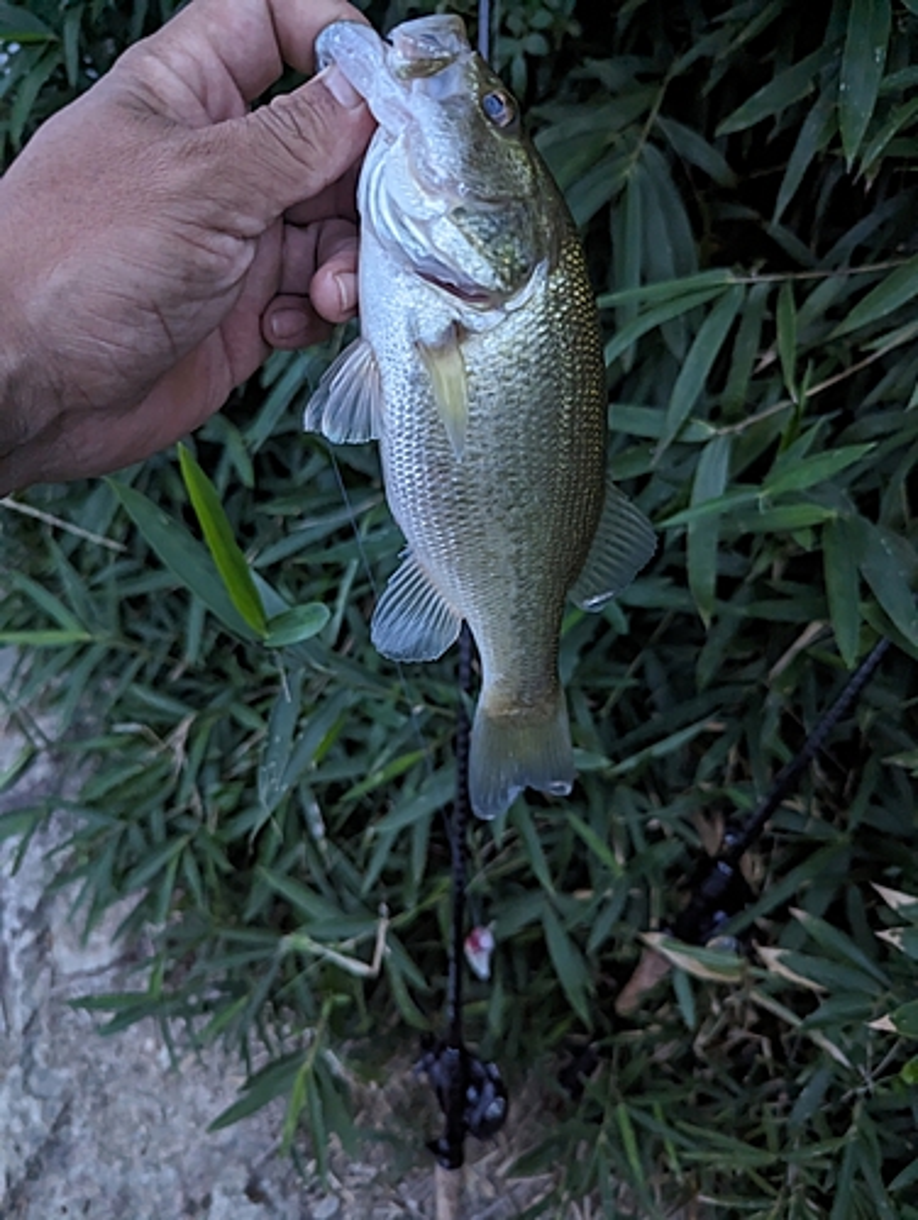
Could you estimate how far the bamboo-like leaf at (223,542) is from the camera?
0.654 m
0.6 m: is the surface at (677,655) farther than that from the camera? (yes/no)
yes
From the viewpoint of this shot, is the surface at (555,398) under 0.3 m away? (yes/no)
no
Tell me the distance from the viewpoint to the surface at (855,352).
0.795 m
